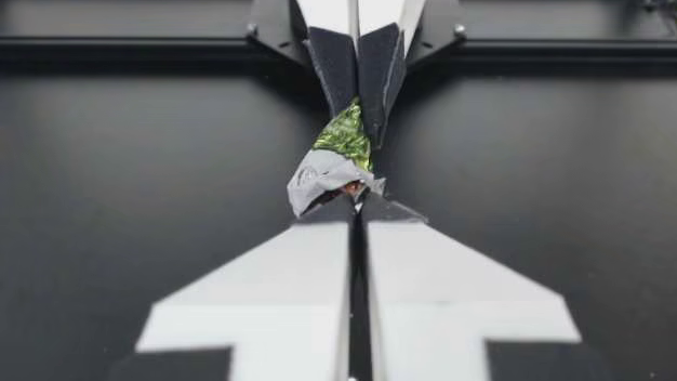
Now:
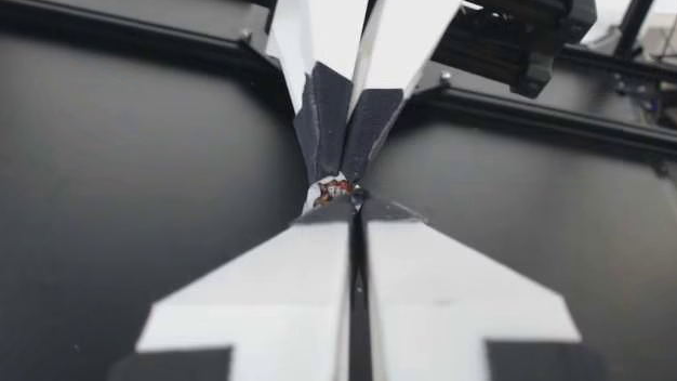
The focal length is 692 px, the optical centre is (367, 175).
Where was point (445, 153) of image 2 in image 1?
[472, 108]
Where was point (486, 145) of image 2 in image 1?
[514, 92]
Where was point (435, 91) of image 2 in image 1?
[452, 47]
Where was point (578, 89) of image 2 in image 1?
[601, 14]
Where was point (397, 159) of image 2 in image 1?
[424, 125]
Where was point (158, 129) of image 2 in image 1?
[182, 142]
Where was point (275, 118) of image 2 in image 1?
[295, 109]
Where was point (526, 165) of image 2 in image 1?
[559, 104]
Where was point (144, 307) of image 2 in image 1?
hidden
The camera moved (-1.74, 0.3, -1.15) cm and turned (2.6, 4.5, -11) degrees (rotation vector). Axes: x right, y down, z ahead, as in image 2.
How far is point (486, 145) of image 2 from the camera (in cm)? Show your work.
Same point in image 1: (514, 92)
Lens distortion: small
With the camera's turn undone = (514, 92) rotated by (-2.6, -4.5, 11) degrees = (468, 148)
Disparity in x = 468 - 486 = -18 px
Pixels from centre = 468 - 367 = 101 px
Depth = (focal length · move right - pixels from centre · move ahead) / disparity = (692 · (-1.74) - 101 · (-1.15)) / (-18) = (-1204.08 - (-116.15)) / (-18) = -1087.93 / (-18) = 60.4 cm
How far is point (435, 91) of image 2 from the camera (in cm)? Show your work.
Same point in image 1: (452, 47)
Lens distortion: small
With the camera's turn undone = (452, 47) rotated by (-2.6, -4.5, 11) degrees = (417, 93)
Disparity in x = 417 - 435 = -18 px
Pixels from centre = 417 - 367 = 50 px
Depth = (focal length · move right - pixels from centre · move ahead) / disparity = (692 · (-1.74) - 50 · (-1.15)) / (-18) = (-1204.08 - (-57.5)) / (-18) = -1146.58 / (-18) = 63.7 cm
